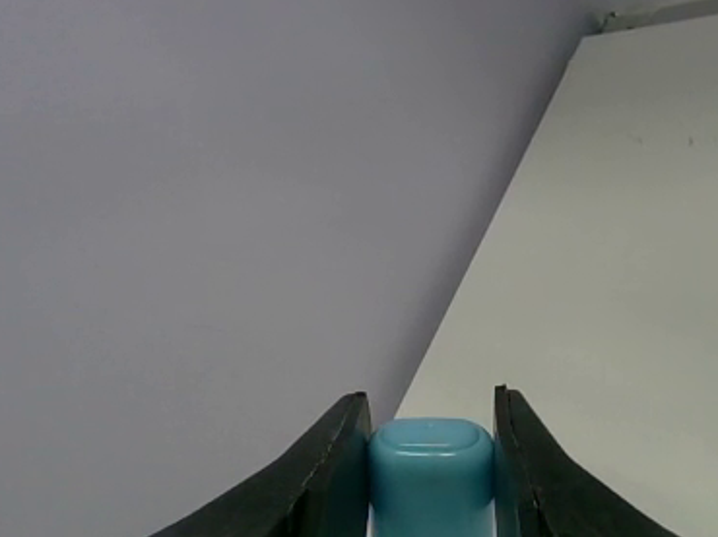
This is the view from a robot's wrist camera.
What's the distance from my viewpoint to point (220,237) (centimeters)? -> Roughly 59.4 cm from the viewpoint.
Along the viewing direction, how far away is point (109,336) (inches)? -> Approximately 21.9 in.
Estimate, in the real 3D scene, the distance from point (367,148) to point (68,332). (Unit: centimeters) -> I'd say 27.2 cm.
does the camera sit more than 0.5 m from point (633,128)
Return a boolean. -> True
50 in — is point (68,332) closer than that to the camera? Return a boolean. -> True
